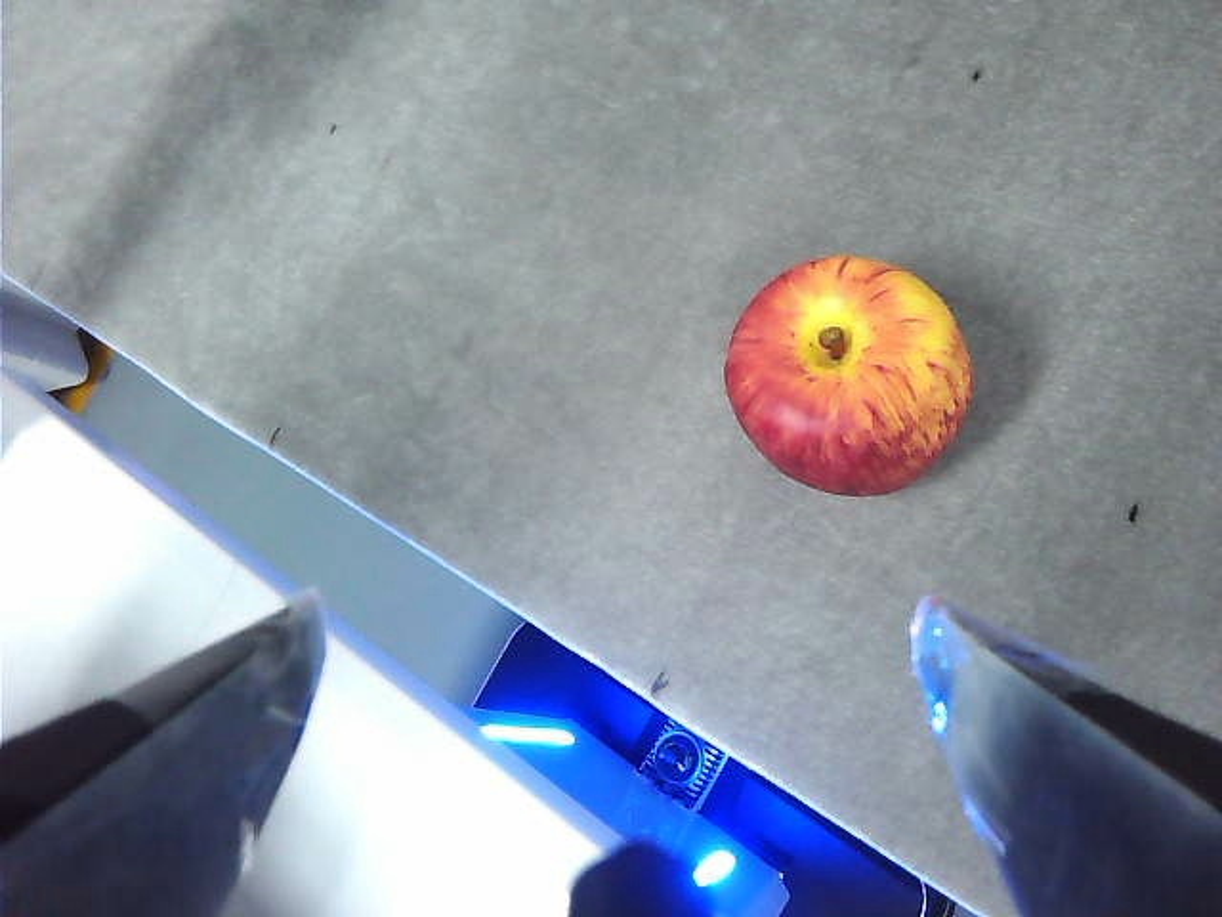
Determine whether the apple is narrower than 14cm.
yes
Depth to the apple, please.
~24cm
